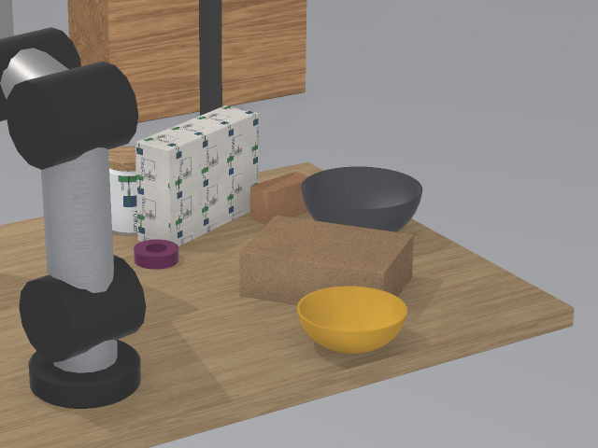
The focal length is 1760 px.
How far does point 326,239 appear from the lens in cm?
239.2

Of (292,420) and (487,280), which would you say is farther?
(292,420)

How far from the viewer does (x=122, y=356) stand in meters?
2.123

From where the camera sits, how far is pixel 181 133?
99.58 inches

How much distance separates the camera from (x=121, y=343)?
7.073ft

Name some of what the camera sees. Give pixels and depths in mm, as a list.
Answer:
- box (322, 259): 2326 mm

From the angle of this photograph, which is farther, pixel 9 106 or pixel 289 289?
pixel 289 289

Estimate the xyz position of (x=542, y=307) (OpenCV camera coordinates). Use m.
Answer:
(0.325, 0.112, 2.351)

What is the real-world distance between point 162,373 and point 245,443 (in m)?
1.311

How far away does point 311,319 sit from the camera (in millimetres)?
2257

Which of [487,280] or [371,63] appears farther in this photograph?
[371,63]

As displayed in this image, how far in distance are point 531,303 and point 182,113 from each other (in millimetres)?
3050

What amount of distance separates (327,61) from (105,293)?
3860mm

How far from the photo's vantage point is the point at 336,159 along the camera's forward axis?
4965 millimetres

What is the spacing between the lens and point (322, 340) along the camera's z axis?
218.4 cm

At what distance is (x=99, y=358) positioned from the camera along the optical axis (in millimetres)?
2081

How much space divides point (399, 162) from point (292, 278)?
2634mm

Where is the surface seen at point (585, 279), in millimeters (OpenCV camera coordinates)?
(683, 133, 4203)
